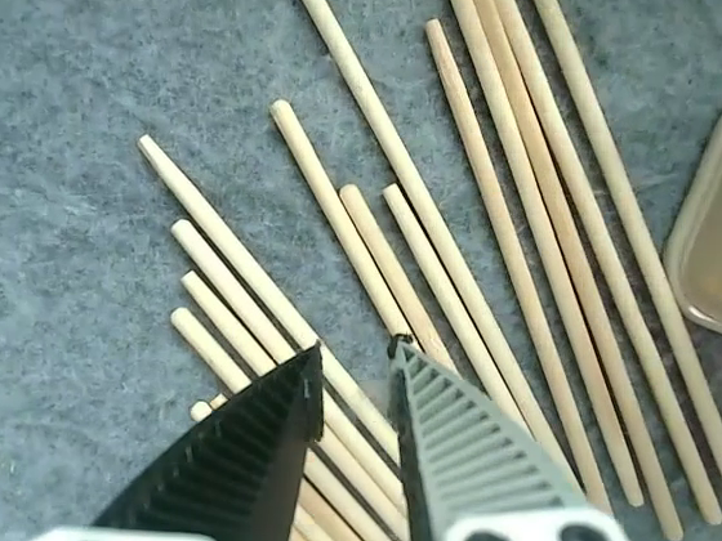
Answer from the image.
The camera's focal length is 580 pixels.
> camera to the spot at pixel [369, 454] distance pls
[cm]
16.8 cm.
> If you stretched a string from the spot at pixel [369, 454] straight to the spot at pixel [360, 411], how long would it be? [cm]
1.3 cm.
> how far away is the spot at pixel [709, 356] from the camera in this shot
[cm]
17.8 cm.
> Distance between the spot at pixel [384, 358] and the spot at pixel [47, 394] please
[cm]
9.5 cm.
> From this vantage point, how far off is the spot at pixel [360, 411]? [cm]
16.7 cm.
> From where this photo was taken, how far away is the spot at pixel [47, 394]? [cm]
16.1 cm.
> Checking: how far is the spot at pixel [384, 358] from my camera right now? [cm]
16.9 cm.
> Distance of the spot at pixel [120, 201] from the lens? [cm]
15.9 cm.
